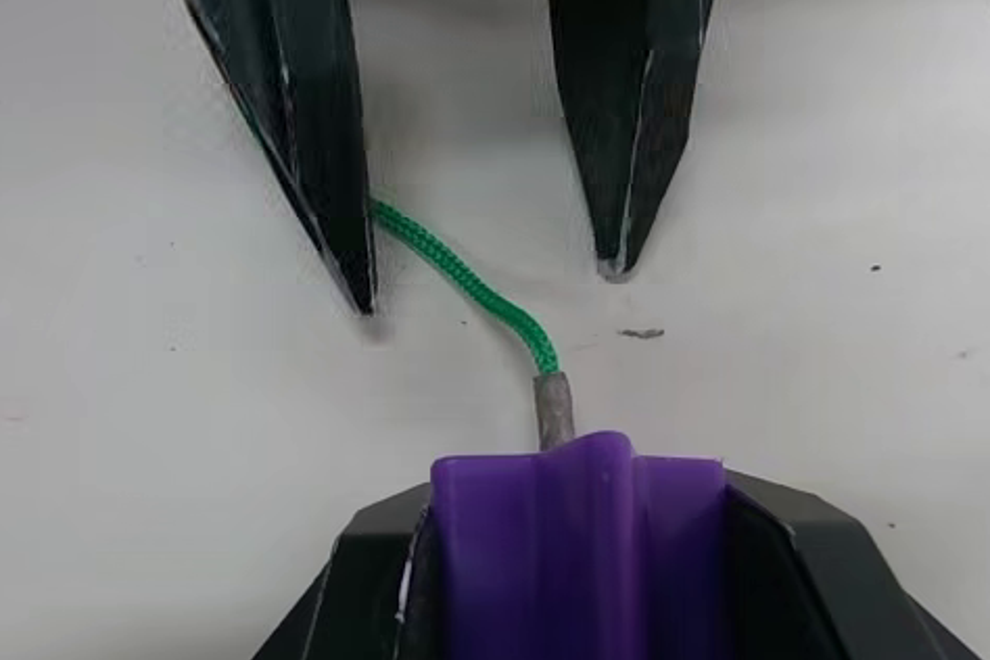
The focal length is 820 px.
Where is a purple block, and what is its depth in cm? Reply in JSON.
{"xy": [587, 633], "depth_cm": 7.5}
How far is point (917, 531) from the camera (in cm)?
10.7
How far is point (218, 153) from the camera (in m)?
0.115
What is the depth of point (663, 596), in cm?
8.2
